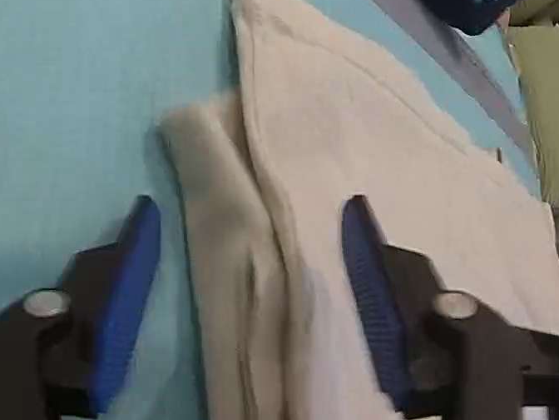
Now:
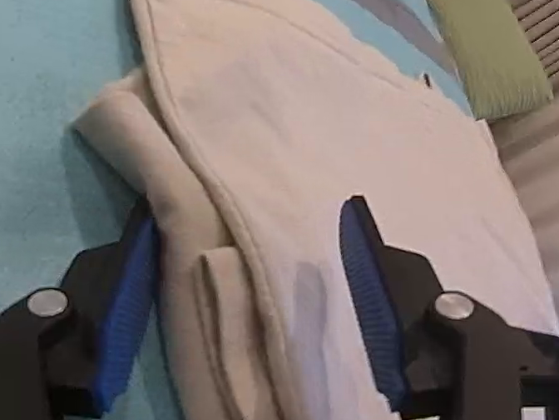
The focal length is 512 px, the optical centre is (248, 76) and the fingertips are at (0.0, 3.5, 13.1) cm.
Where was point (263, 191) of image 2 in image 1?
[318, 216]
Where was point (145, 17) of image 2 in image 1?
[247, 52]
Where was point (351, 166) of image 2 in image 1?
[400, 208]
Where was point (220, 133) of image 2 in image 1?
[293, 162]
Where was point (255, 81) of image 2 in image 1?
[333, 124]
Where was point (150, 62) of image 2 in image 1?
[245, 92]
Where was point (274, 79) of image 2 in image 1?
[350, 124]
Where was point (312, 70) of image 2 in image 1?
[388, 129]
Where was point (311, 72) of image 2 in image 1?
[387, 131]
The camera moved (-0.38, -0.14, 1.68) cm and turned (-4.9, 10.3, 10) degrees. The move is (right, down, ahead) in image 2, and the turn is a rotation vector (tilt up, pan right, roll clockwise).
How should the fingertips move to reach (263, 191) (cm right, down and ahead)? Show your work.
Same point in image 1: (318, 216)
Lens distortion: too large to triangulate
Depth ≈ 13.4 cm
Right of the camera = (x - centre x) × depth / focal length = (263 - 248) × 13.4 / 512 = 0.4 cm
Down from the camera = (y - centre y) × depth / focal length = (191 - 76) × 13.4 / 512 = 3.0 cm
From the fingertips = (right, down, depth) - fingertips = (0.4, 3.0, 13.4) - (0.0, 3.5, 13.1) = (0.4, -0.5, 0.3) cm
Would the fingertips close on that exact spot? yes
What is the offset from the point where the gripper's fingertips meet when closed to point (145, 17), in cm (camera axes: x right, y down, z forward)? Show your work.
Same point in image 1: (247, 52)
Lens distortion: small
With the camera's turn undone = (247, 52) rotated by (4.9, -10.3, -10) degrees = (146, 16)
Disparity in x = 146 - 145 = 1 px, too small to triangulate
Depth ≈ 15.0 cm
Right of the camera = (x - centre x) × depth / focal length = (145 - 248) × 15.0 / 512 = -3.0 cm
Down from the camera = (y - centre y) × depth / focal length = (17 - 76) × 15.0 / 512 = -1.7 cm
From the fingertips = (right, down, depth) - fingertips = (-3.0, -1.7, 15.0) - (0.0, 3.5, 13.1) = (-3.0, -5.2, 1.9) cm
Would the fingertips close on that exact spot? no
